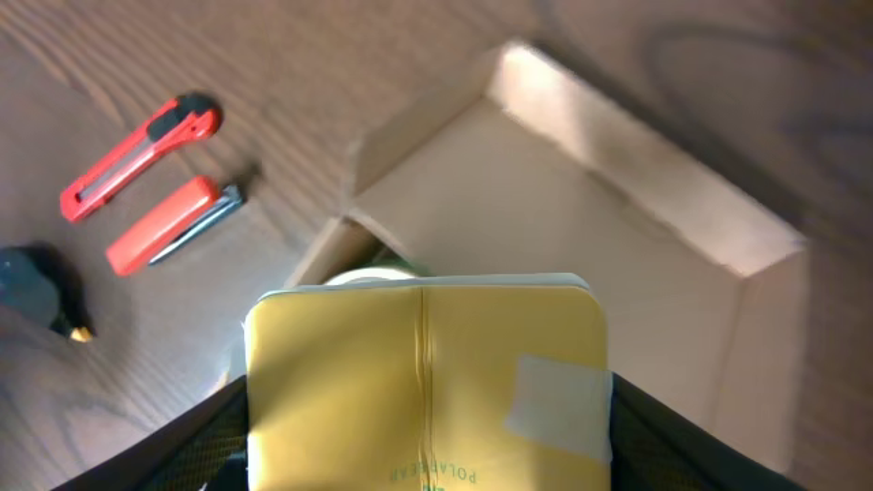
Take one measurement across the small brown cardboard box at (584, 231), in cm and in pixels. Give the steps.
Real span: about 22.1 cm
Opposite edges: (357, 144), (803, 315)
Span in the image = sqrt((803 - 357)^2 + (315 - 144)^2) = 478 px
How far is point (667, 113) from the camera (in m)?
0.278
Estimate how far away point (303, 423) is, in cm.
7.9
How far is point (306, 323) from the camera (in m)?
0.080
